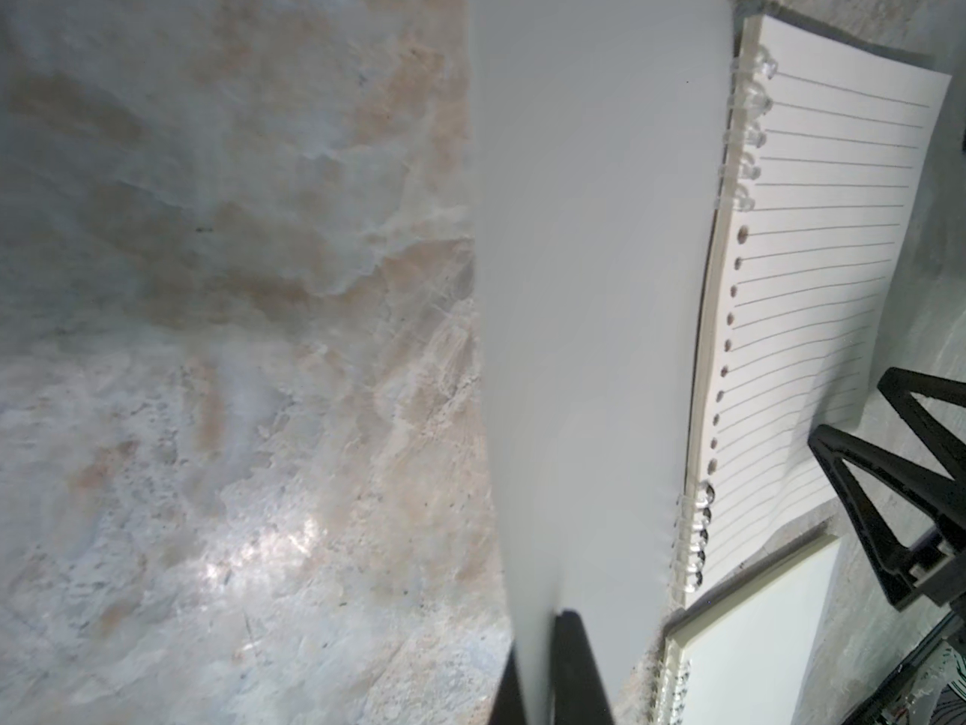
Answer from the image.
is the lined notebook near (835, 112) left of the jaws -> No.
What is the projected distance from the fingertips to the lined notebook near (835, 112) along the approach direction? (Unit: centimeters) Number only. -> 15.0
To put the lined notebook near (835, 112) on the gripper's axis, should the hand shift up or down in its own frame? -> up
